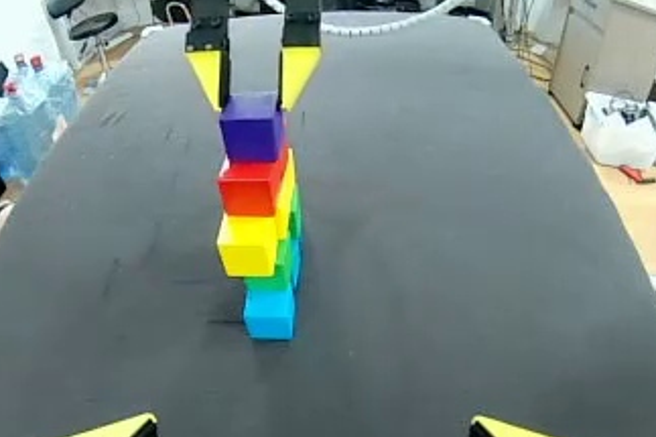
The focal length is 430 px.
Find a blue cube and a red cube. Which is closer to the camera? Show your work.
Blue cube: pixel (273, 307), depth ≈ 28.5 cm
Red cube: pixel (248, 185), depth ≈ 24.0 cm
Compare the depths: 24.0 < 28.5
Closer: red cube
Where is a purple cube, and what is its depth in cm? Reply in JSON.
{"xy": [248, 116], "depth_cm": 22.2}
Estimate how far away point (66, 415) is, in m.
0.269
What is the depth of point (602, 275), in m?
0.321
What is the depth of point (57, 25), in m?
2.138
